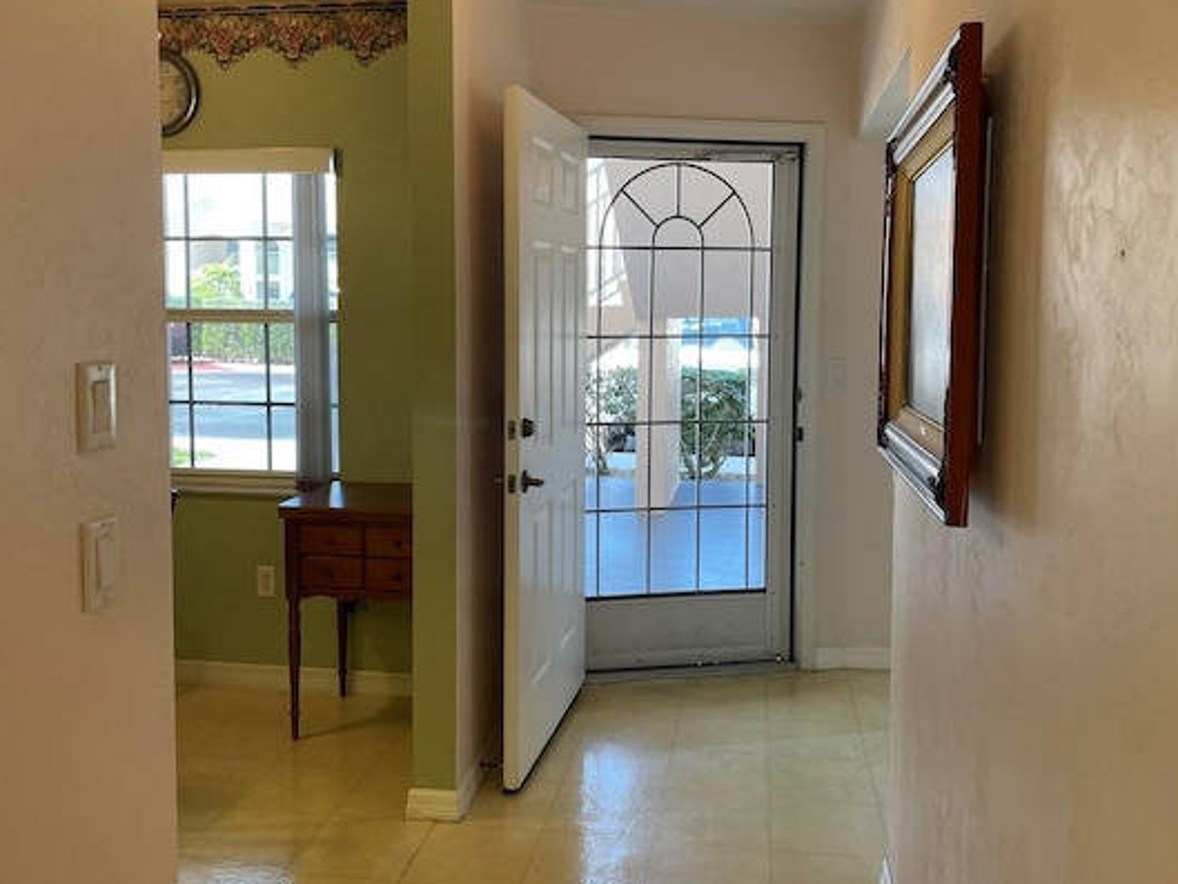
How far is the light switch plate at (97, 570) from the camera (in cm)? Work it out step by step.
Edges: (97, 520), (100, 609)
Real span ~ 10.1 cm
Apparent span = sqrt((100 - 97)**2 + (609 - 520)**2) = 89 px
Focal length ~ 1100 px
Depth = focal length * real span / apparent span = 1100 * 10.1 / 89 = 124.8 cm
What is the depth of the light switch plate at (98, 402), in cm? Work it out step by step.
Edges: (96, 361), (96, 451)
Real span ~ 10.1 cm
Apparent span = 451 - 361 = 90 px
Depth = focal length * real span / apparent span = 1100 * 10.1 / 90 = 123.4 cm
